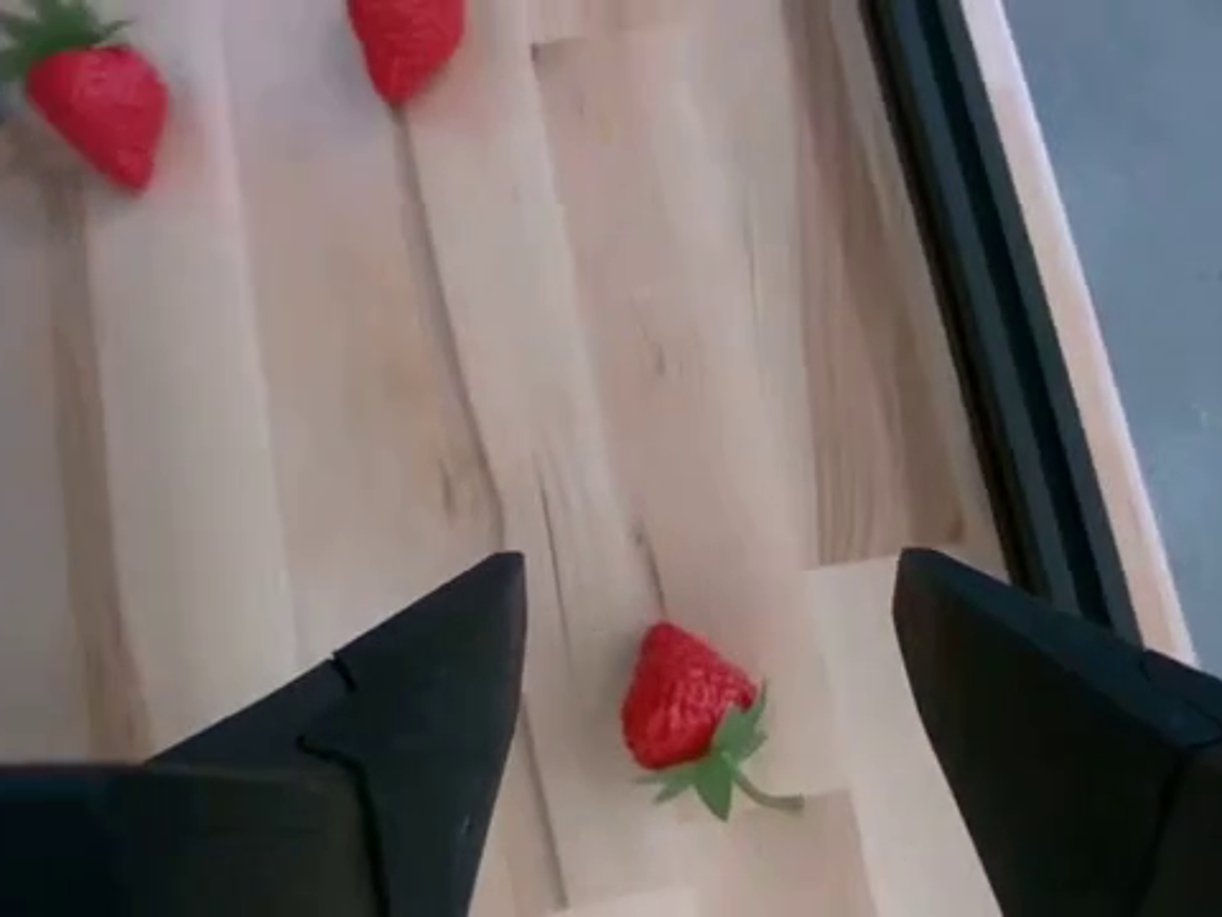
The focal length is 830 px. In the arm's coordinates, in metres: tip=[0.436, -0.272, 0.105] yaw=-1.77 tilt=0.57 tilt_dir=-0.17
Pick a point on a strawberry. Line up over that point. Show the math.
Strawberry: at (693, 701)
Spot straight below the gripper: (704, 615)
Gap right in the image ≈ -0.004 m
Gap up in the image ≈ -0.020 m
Image right, in the arm's axes = (cos(yaw), sin(yaw)) = (cos(-1.77), sin(-1.77)) = (-0.198, -0.980)
Image up, in the arm's axes = (-sin(yaw), cos(yaw)) = (0.980, -0.198)
Move = gap right × image right + gap up × image up = -0.004 × (-0.198, -0.980) + (-0.020) × (0.980, -0.198) = (-0.019, 0.008) m
New position = tip + move = (0.436, -0.272) + (-0.019, 0.008) = (0.417, -0.264) m
Length of the move = √((-0.019)² + 0.008²) = 0.021 m
Lined up before moving (within 0.02 m)? 0.021 ≥ 0.02, so no
